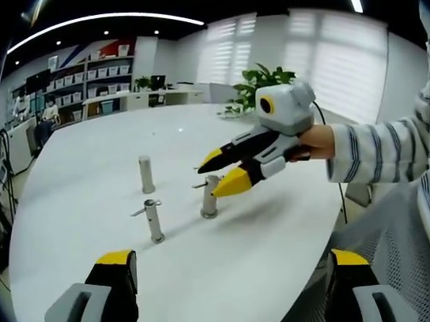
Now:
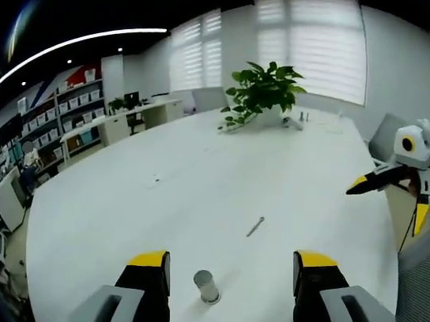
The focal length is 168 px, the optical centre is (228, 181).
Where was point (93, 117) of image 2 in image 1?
[118, 89]
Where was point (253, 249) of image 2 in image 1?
[193, 175]
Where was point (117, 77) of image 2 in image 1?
[148, 58]
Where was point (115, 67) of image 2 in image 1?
[148, 48]
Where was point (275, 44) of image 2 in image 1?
[301, 57]
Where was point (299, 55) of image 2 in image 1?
[321, 71]
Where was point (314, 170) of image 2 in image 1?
hidden
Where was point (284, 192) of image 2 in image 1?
hidden
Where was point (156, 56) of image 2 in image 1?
[190, 46]
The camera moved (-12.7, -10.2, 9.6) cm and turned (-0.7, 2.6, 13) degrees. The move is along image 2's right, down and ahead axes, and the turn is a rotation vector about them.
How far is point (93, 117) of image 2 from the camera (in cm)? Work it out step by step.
In image 1: (118, 89)
Lens distortion: too large to triangulate
Depth ≈ 322.6 cm
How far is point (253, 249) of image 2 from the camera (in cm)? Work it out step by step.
In image 1: (193, 175)
Lens distortion: too large to triangulate
Depth ≈ 24.1 cm
